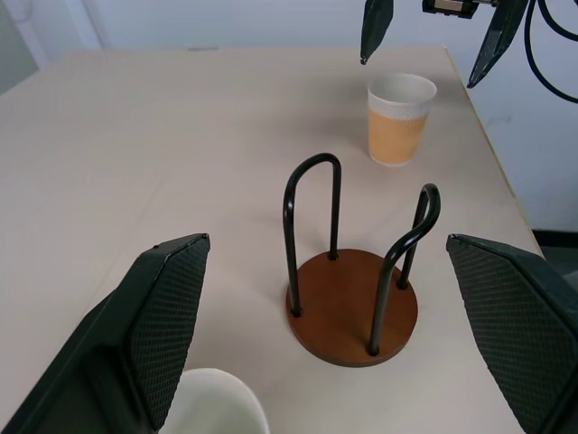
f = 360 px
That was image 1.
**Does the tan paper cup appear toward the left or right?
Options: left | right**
right

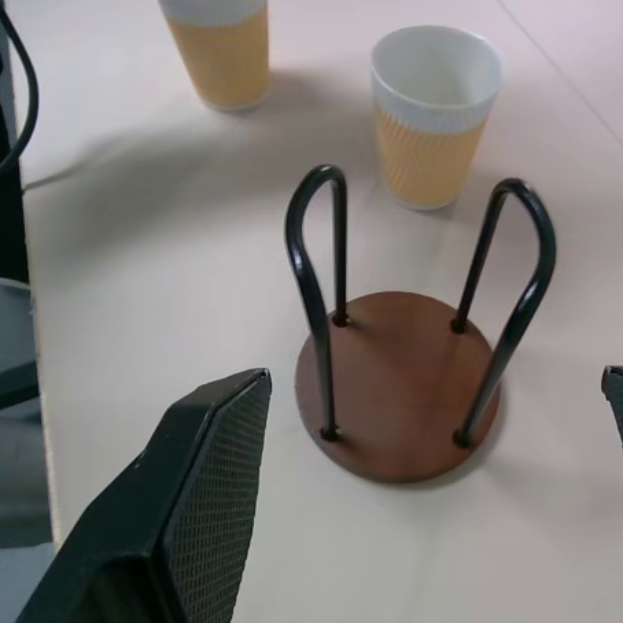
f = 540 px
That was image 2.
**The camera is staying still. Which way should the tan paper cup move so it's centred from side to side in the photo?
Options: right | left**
left

